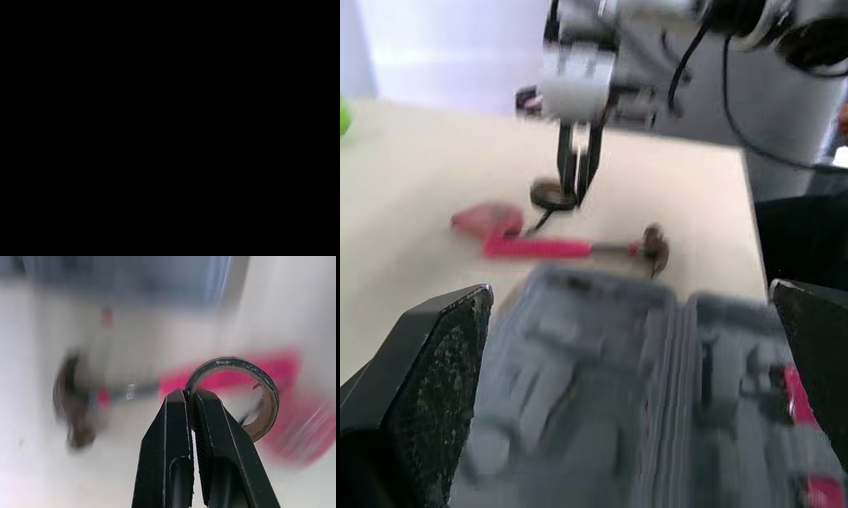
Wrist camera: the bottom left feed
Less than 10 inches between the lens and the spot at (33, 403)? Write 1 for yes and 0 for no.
1

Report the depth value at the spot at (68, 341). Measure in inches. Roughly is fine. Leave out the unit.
6

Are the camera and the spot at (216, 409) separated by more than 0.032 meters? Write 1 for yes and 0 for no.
1

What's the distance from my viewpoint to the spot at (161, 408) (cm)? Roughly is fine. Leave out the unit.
8

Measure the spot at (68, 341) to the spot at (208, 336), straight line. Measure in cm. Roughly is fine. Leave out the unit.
10

